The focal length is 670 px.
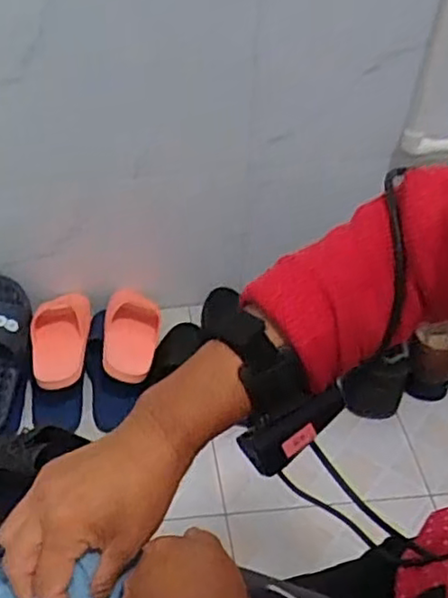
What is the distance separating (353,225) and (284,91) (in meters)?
0.762

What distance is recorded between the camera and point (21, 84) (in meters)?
1.018

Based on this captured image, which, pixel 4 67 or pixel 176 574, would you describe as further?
pixel 4 67

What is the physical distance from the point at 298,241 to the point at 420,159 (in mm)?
296

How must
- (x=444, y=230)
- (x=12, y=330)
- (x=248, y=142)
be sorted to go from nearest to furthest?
(x=444, y=230) < (x=12, y=330) < (x=248, y=142)

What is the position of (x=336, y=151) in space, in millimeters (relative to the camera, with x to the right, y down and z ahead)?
(192, -254, 1231)

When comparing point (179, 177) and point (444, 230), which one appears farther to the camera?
point (179, 177)

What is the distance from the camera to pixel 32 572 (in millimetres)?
353

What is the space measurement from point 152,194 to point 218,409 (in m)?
0.878

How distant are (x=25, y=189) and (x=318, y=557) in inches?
30.58

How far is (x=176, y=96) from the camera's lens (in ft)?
3.903

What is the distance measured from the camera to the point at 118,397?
1.105 m

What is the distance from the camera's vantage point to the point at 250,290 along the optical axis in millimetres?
430

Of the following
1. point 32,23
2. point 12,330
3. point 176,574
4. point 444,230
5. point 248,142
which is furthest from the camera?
point 248,142

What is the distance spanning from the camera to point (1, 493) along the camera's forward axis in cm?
86.9

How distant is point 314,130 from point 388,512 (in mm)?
632

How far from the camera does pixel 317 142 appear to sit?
1.198 metres

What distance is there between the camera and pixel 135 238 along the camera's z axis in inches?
49.06

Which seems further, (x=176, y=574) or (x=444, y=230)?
(x=444, y=230)

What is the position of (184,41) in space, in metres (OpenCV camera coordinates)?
(-0.067, -0.405, 1.108)

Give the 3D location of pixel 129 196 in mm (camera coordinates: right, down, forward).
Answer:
(-175, -186, 1236)

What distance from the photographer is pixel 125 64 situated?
3.577ft

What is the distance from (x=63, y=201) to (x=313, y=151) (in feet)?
1.477
